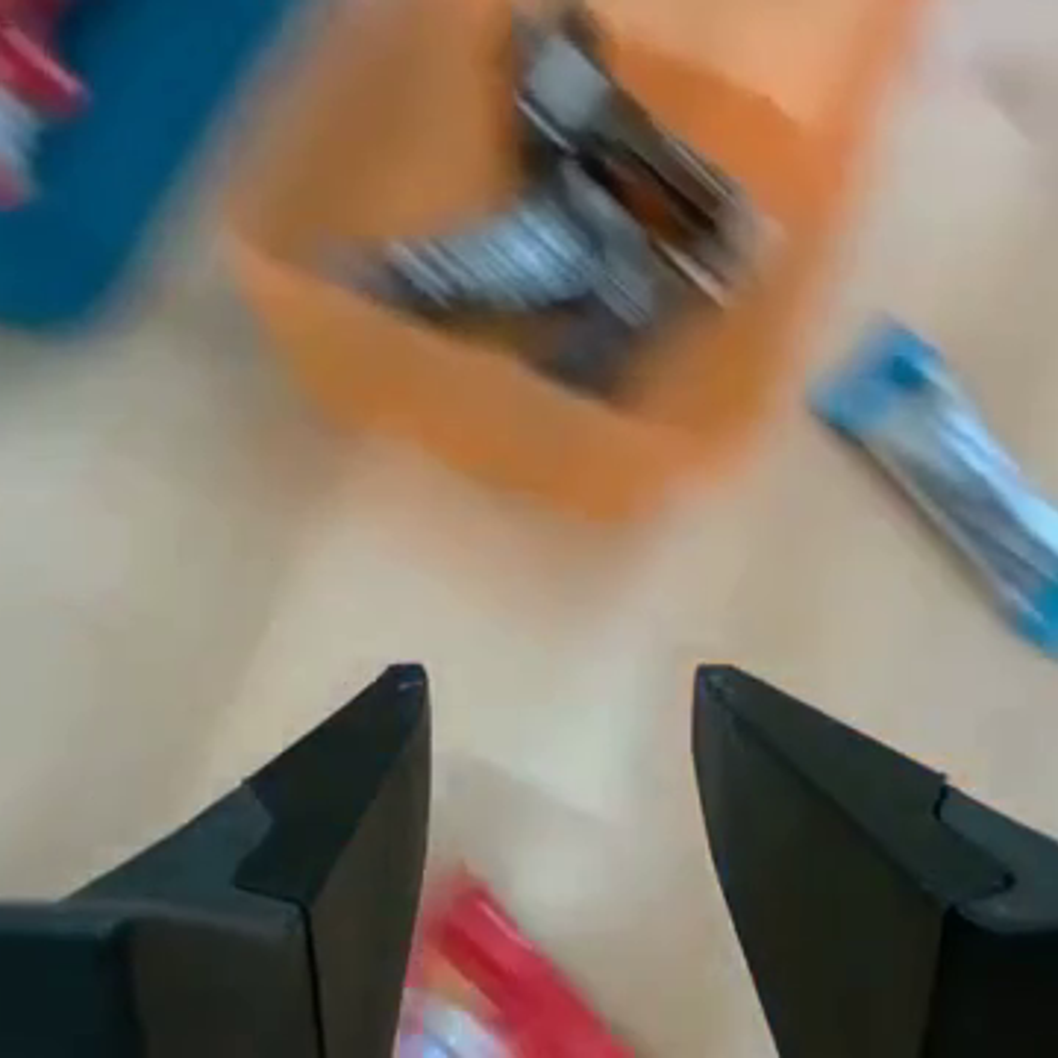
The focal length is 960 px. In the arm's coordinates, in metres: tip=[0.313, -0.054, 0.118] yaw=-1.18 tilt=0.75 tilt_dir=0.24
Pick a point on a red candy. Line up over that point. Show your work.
Red candy: at (501, 985)
Going straight down, the gripper lands at: (451, 822)
Offset right in the image ~ 0.011 m
Offset up in the image ~ -0.035 m
Image right, in the arm's axes = (cos(yaw), sin(yaw)) = (cos(-1.18), sin(-1.18)) = (0.381, -0.925)
Image up, in the arm's axes = (-sin(yaw), cos(yaw)) = (0.925, 0.381)
Move = offset right * image right + offset up * image up = 0.011 * (0.381, -0.925) + (-0.035) * (0.925, 0.381) = (-0.028, -0.024) m
Target = tip + move = (0.313, -0.054) + (-0.028, -0.024) = (0.285, -0.078) m
Length of the move = sqrt((-0.028)**2 + (-0.024)**2) = 0.037 m
Lined up before moving (within 0.02 m)? 0.037 >= 0.02, so no
